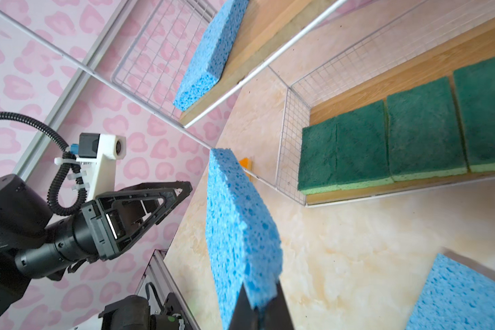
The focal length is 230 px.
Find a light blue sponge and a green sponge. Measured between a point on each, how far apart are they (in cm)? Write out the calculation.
Light blue sponge: pixel (241, 205), depth ≈ 9.9 cm
Green sponge: pixel (426, 149), depth ≈ 25.7 cm
Offset in the image plane ≈ 19.9 cm
Depth offset = 25.7 - 9.9 = 15.8 cm
Total distance = √(offset in the image plane² + depth offset²) = √(19.9² + 15.8²) = 25.4 cm
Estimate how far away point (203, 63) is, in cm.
20.2
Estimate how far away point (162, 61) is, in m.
0.723
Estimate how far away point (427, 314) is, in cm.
21.4
